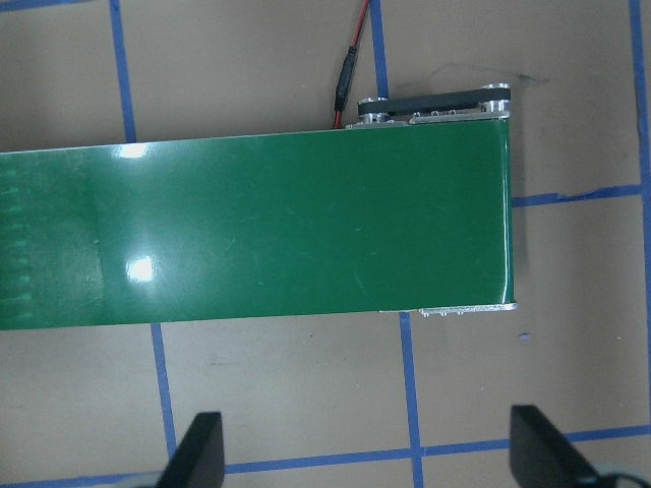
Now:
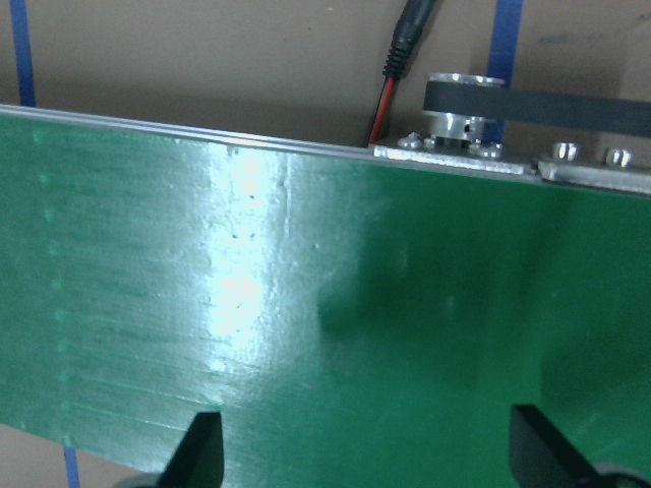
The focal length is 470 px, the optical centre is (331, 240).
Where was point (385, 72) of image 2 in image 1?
[335, 109]
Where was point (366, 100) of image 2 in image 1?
[327, 123]
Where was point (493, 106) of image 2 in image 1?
[386, 107]
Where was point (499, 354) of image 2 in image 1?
[413, 199]
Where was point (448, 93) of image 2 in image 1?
[367, 105]
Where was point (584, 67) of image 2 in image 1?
[417, 94]
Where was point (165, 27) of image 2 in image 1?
[219, 104]
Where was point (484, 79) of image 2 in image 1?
[380, 99]
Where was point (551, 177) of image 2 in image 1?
[413, 122]
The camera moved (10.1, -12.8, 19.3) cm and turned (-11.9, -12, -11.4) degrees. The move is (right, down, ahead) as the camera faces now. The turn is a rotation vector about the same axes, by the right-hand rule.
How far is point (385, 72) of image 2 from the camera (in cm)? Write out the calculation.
In image 1: (335, 109)
Lens distortion: small
Corrected for the turn = (335, 109) rotated by (11.9, 12, 11.4) degrees = (479, 4)
Shift in x = 479 - 385 = 94 px
Pixels from centre = 479 - 331 = 148 px
Depth = (focal length * move right - pixels from centre * move ahead) / shift = (470 * 10.1 - 148 * 19.3) / 94 = (4747 - 2856.4) / 94 = 1890.6 / 94 = 20.1 cm
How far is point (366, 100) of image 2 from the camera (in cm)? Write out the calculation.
In image 1: (327, 123)
Lens distortion: small
Corrected for the turn = (327, 123) rotated by (11.9, 12, 11.4) degrees = (467, 20)
Shift in x = 467 - 366 = 101 px
Pixels from centre = 467 - 331 = 136 px
Depth = (focal length * move right - pixels from centre * move ahead) / shift = (470 * 10.1 - 136 * 19.3) / 101 = (4747 - 2624.8) / 101 = 2122.2 / 101 = 21.0 cm
